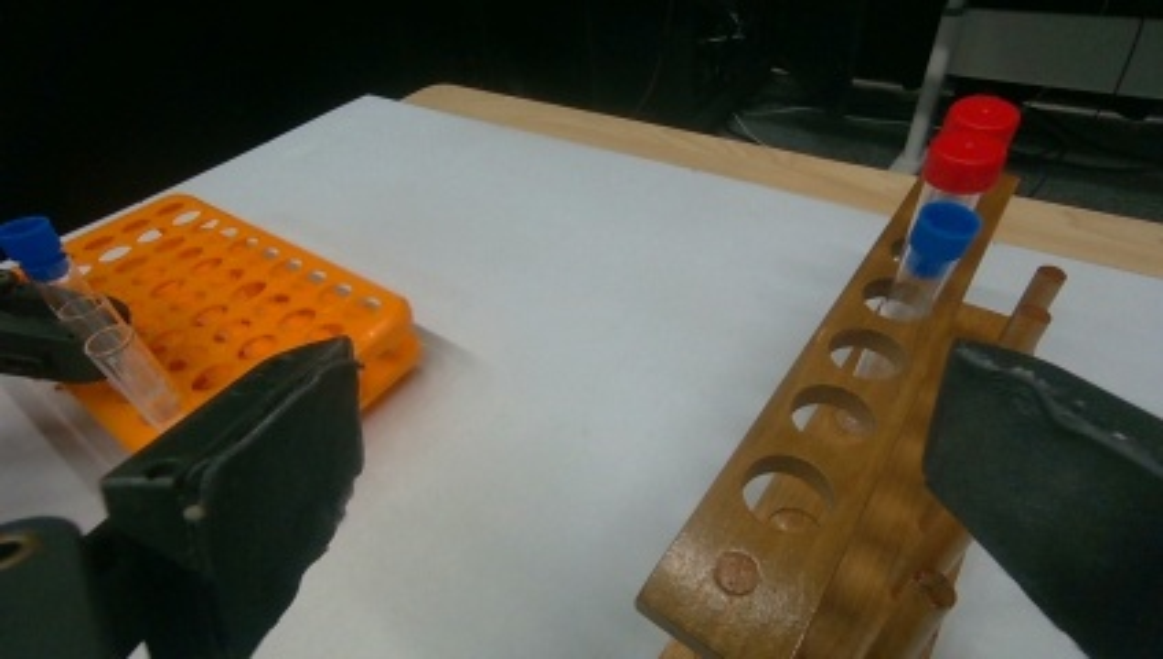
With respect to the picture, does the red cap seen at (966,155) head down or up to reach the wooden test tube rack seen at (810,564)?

down

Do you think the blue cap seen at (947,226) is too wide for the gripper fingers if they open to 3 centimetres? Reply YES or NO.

NO

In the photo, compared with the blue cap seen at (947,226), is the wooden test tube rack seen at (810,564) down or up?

down

